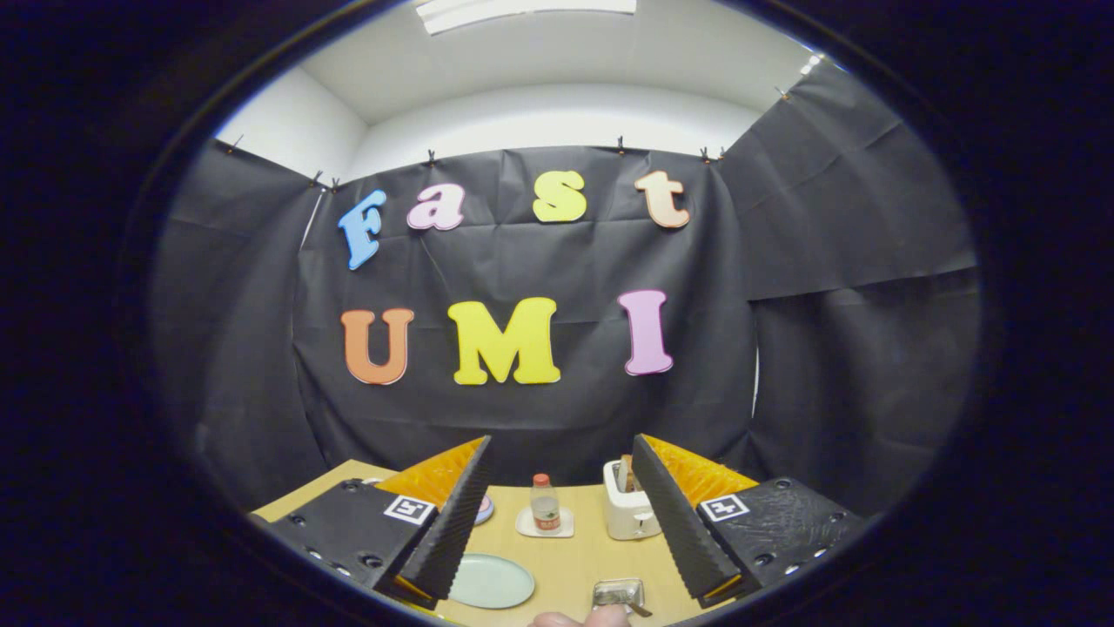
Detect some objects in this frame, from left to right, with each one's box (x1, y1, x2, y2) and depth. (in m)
1. black curtain: [294, 147, 755, 485]; 0.911 m
2. colorful foam letter: [338, 190, 386, 271]; 0.865 m
3. colorful foam letter: [340, 308, 414, 385]; 0.807 m
4. colorful foam letter: [407, 184, 465, 231]; 0.887 m
5. colorful foam letter: [448, 297, 560, 385]; 0.852 m
6. bottle with red cap: [531, 474, 560, 534]; 0.420 m
7. colorful foam letter: [533, 171, 587, 222]; 0.926 m
8. white toaster: [603, 460, 661, 540]; 0.376 m
9. colorful foam letter: [617, 290, 674, 376]; 0.868 m
10. colorful foam letter: [634, 171, 689, 228]; 0.943 m

